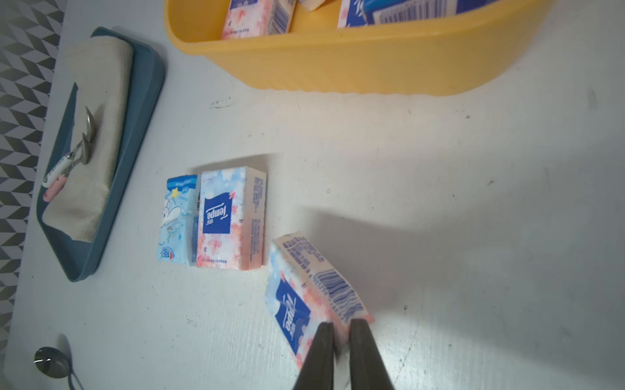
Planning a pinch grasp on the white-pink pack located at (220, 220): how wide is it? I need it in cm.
5.3 centimetres
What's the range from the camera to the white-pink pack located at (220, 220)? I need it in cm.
16.6 centimetres
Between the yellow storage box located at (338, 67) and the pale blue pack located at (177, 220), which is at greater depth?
the pale blue pack
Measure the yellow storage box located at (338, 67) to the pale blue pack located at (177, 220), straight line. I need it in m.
0.168 metres
